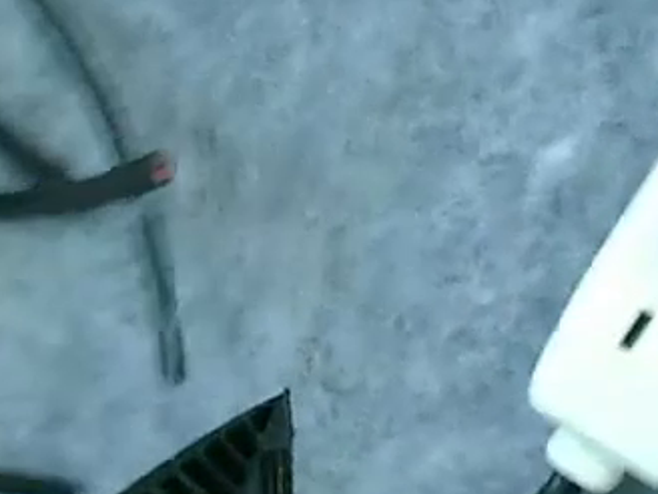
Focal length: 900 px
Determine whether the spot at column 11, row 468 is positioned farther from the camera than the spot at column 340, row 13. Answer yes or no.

Yes.

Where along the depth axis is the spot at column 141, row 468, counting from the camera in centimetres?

Approx. 17.8 centimetres.

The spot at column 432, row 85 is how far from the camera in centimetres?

Approx. 14.6 centimetres.

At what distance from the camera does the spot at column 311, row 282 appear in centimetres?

Approx. 15.9 centimetres.

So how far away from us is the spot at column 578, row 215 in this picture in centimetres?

Approx. 14.1 centimetres.

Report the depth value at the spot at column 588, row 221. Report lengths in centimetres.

Approx. 14.1 centimetres.

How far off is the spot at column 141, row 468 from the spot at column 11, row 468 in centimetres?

Approx. 3.2 centimetres.

